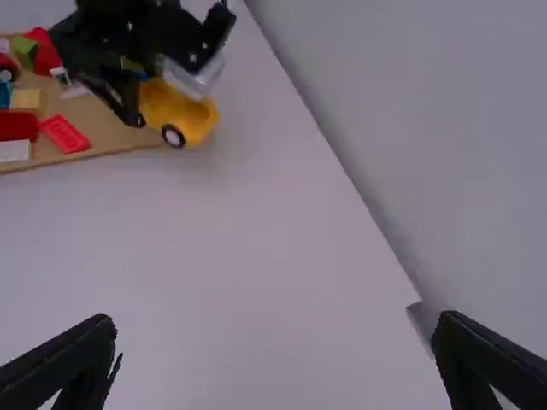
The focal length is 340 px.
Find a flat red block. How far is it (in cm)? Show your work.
Location: (64, 134)
Endpoints: (56, 144), (73, 127)
Size in the image = √((73 - 56)² + (144 - 127)²) = 24 px
Physical size ≈ 3.2 cm
Depth = focal length · physical size / size in the image = 340 · 3.2 / 24 = 45.3 cm
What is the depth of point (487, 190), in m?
0.35
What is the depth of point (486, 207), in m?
0.35
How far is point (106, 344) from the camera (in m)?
0.09
